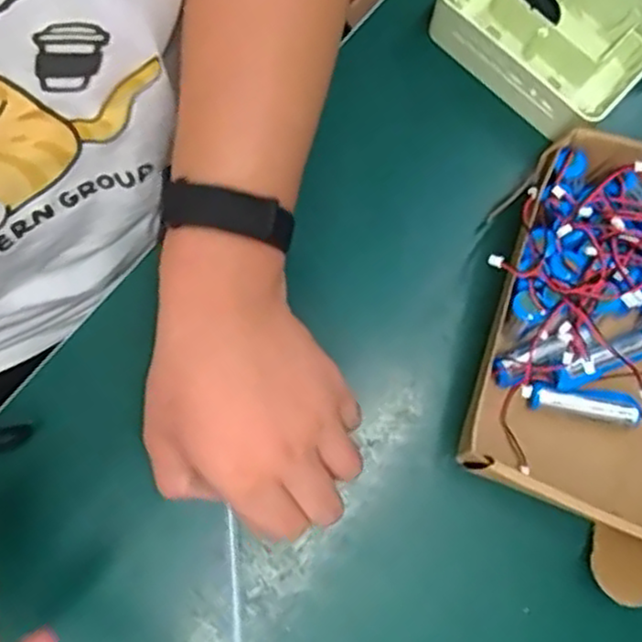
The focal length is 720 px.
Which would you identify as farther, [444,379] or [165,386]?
[444,379]

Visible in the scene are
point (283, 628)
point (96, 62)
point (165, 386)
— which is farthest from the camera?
point (283, 628)

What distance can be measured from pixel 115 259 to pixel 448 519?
282 millimetres

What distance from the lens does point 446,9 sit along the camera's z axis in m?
0.472

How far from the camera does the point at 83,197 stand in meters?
0.429

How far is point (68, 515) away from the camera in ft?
1.508

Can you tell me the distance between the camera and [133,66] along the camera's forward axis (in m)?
0.357

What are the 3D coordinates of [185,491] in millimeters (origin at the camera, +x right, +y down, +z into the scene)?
(-76, 95, 414)

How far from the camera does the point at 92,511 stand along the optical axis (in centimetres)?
46.2

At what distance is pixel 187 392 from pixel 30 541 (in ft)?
0.529

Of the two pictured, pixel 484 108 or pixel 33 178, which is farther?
pixel 484 108

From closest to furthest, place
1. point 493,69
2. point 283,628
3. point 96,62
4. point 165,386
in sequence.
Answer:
point 96,62 < point 165,386 < point 283,628 < point 493,69

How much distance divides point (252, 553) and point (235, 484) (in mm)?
83

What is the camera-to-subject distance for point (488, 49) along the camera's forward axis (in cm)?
47.6

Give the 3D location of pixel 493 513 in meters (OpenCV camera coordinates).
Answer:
(0.105, 0.116, 0.443)

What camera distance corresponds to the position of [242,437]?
0.376 m

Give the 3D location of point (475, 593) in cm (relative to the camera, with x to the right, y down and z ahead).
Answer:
(9.2, 16.1, 43.8)

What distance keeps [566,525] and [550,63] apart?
1.035 feet

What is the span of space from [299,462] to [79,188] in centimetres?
20.5

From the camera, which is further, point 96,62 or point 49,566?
point 49,566

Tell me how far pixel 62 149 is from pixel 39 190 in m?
0.031

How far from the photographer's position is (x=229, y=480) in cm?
37.8

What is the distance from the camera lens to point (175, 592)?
44.2 centimetres
